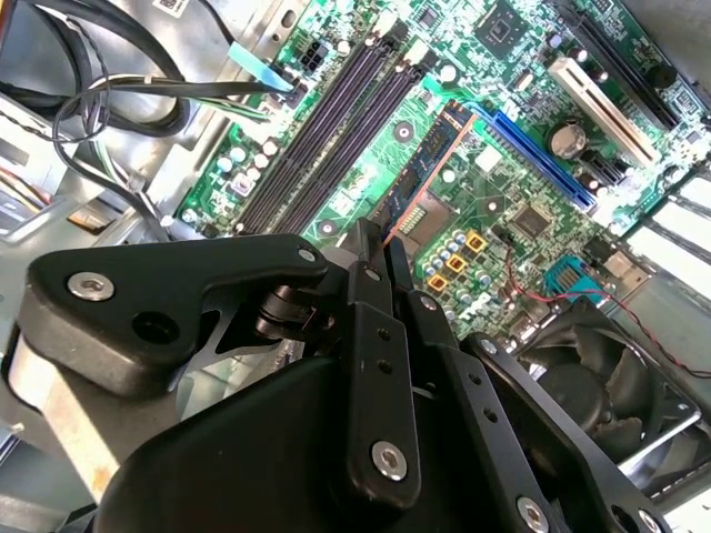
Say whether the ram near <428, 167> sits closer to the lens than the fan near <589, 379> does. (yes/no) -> Yes
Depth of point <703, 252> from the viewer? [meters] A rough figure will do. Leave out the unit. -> 0.25
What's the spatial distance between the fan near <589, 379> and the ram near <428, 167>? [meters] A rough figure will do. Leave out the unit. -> 0.15
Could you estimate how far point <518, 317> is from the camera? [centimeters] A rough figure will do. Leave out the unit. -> 32
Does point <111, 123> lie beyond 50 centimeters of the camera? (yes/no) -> No
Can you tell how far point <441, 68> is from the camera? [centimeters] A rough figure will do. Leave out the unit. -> 24
